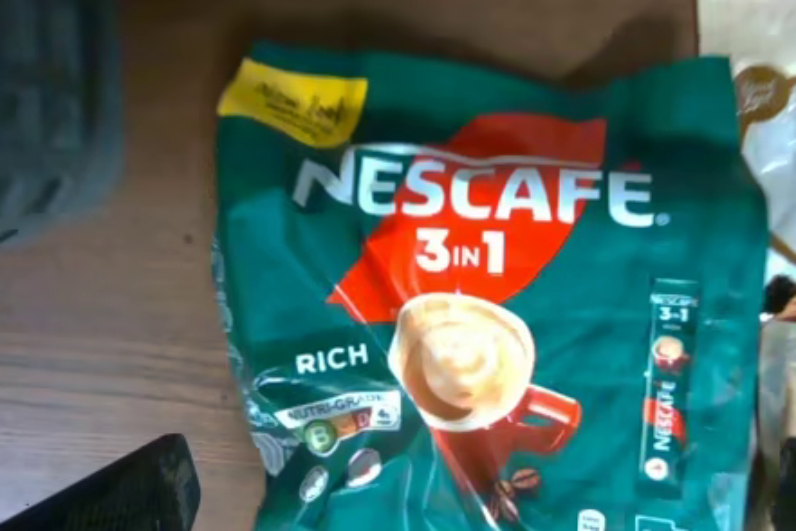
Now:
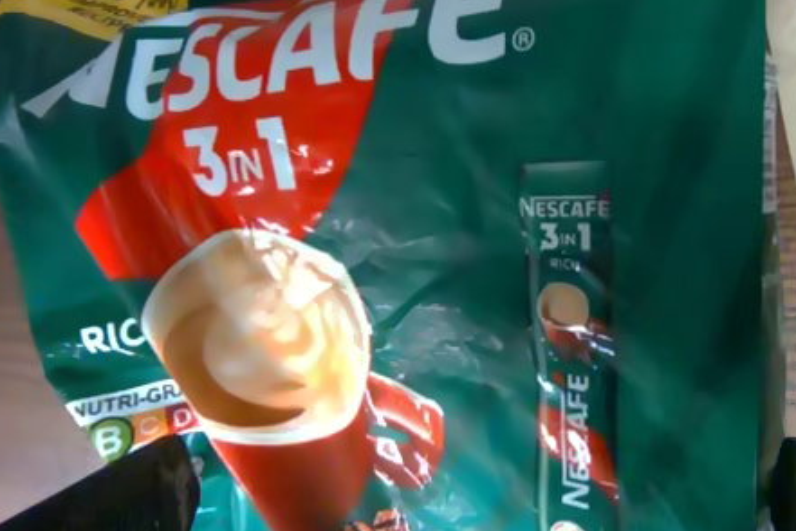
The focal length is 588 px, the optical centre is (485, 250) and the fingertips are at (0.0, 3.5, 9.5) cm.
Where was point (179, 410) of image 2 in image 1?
[360, 414]
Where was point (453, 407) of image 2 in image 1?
[585, 402]
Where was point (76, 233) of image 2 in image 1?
[311, 287]
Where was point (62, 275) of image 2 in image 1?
[283, 316]
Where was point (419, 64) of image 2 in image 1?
[602, 220]
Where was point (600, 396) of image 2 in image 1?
[680, 392]
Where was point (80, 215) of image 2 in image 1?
[343, 276]
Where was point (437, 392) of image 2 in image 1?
[576, 394]
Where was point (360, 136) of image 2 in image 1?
[557, 252]
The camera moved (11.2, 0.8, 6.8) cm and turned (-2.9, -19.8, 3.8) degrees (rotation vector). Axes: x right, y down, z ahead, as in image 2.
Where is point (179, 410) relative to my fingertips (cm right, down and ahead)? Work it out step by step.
In image 1: (360, 414)
Lens distortion: small
Without the rotation = (360, 414) rotated by (2.9, 19.8, -3.8) degrees = (576, 382)
Disparity in x = 576 - 179 = 397 px
Pixels from centre = 576 - 485 = 91 px
Depth = (focal length * move right - pixels from centre * move ahead) / disparity = (588 * 11.2 - 91 * 6.8) / 397 = (6585.6 - 618.8) / 397 = 5966.8 / 397 = 15.0 cm
Right of the camera = (x - centre x) * depth / focal length = (179 - 485) * 15.0 / 588 = -7.8 cm
Down from the camera = (y - centre y) * depth / focal length = (410 - 250) * 15.0 / 588 = 4.1 cm
Offset = (right, down, depth) - fingertips = (-7.8, 4.1, 15.0) - (0.0, 3.5, 9.5) = (-7.8, 0.6, 5.5) cm
Between the fingers? no
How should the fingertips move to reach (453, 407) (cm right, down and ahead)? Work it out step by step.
In image 1: (585, 402)
Lens distortion: small
Without the rotation = (585, 402) rotated by (2.9, 19.8, -3.8) degrees = (825, 373)
Disparity in x = 825 - 453 = 372 px
Pixels from centre = 825 - 485 = 340 px
Depth = (focal length * move right - pixels from centre * move ahead) / disparity = (588 * 11.2 - 340 * 6.8) / 372 = (6585.6 - 2312) / 372 = 4273.6 / 372 = 11.5 cm
Right of the camera = (x - centre x) * depth / focal length = (453 - 485) * 11.5 / 588 = -0.6 cm
Down from the camera = (y - centre y) * depth / focal length = (407 - 250) * 11.5 / 588 = 3.1 cm
Offset = (right, down, depth) - fingertips = (-0.6, 3.1, 11.5) - (0.0, 3.5, 9.5) = (-0.6, -0.4, 2.0) cm
Between the fingers? no
